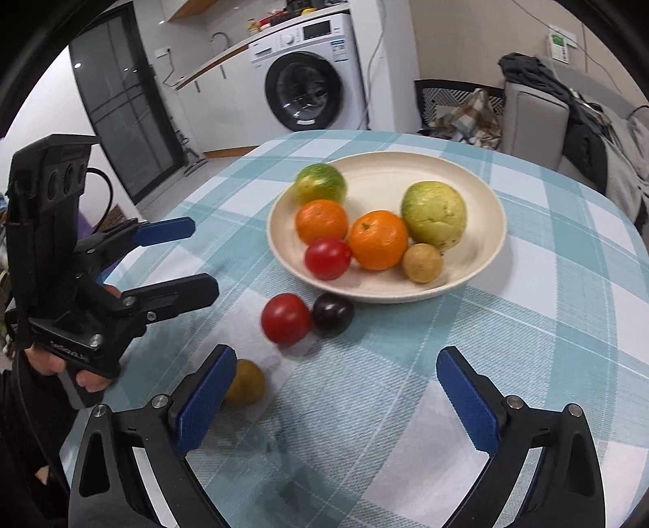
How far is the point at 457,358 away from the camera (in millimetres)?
94

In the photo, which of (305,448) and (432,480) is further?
(305,448)

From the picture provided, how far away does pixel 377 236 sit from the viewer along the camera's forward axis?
0.15 metres

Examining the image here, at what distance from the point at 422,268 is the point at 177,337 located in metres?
0.20

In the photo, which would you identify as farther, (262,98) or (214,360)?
(262,98)

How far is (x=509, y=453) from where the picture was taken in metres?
0.04

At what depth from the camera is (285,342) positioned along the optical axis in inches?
5.50

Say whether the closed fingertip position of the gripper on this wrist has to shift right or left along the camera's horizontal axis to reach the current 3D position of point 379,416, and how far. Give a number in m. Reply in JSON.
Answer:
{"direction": "right", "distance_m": 0.022}

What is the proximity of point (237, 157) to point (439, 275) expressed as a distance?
6.701 feet

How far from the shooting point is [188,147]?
5.788 feet

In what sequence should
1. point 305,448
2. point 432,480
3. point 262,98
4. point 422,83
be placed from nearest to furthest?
point 432,480 → point 305,448 → point 422,83 → point 262,98

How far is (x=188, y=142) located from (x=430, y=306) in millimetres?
2500

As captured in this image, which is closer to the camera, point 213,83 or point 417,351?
point 417,351

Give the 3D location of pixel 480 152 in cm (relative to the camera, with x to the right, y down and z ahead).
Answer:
(20.9, -18.7, 28.2)

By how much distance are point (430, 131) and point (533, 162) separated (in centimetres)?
84.4

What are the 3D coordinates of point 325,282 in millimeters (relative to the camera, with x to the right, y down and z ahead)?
(-8, 1, 173)

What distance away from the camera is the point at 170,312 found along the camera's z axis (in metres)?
0.10

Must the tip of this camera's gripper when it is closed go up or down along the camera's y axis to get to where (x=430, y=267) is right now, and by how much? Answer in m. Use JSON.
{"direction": "up", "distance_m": 0.045}

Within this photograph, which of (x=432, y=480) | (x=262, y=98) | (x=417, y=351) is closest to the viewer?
(x=432, y=480)

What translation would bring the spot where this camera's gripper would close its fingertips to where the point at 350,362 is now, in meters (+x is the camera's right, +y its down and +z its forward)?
(0.007, 0.011, 0.011)

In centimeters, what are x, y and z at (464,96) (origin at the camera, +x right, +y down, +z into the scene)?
(72.2, -104.4, 97.7)

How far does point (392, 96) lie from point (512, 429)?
120.5 centimetres

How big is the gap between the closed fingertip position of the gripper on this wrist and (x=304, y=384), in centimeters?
3.2

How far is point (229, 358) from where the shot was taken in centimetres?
10.2

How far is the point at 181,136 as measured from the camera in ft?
5.42

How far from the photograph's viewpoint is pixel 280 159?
361 mm

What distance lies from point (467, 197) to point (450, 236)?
0.09m
